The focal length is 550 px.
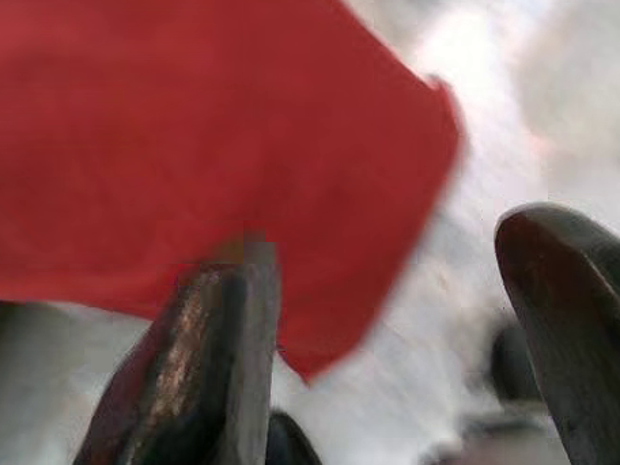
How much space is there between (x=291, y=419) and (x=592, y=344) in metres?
0.64

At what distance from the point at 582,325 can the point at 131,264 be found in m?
0.37

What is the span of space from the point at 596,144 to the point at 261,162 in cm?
41.0

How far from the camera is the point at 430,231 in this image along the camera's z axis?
650 mm

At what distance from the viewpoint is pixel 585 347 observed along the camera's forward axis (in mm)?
70

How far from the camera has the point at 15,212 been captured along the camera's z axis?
1.182 feet

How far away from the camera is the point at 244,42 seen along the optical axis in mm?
411

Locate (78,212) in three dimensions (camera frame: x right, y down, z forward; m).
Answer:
(-0.157, -0.014, 0.377)

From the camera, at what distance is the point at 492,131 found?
2.129 ft

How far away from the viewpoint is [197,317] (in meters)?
0.07

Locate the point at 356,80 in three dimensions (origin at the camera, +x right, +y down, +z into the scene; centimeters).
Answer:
(4.3, -13.8, 49.6)

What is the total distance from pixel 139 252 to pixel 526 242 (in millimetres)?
355

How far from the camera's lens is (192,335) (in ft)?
0.21

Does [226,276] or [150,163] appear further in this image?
[150,163]

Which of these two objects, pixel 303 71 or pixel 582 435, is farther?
pixel 303 71

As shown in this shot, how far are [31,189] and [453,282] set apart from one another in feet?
1.49

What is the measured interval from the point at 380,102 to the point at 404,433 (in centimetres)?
37.7

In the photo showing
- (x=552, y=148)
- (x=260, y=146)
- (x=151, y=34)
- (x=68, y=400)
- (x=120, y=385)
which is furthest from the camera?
(x=68, y=400)

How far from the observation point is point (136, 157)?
386 millimetres

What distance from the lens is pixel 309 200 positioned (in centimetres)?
49.1

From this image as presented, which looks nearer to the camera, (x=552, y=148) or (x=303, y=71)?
(x=303, y=71)

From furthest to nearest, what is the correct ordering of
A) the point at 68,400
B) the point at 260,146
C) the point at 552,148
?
the point at 68,400
the point at 552,148
the point at 260,146

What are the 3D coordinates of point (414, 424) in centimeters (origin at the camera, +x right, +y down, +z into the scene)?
(12.1, 22.3, 63.0)
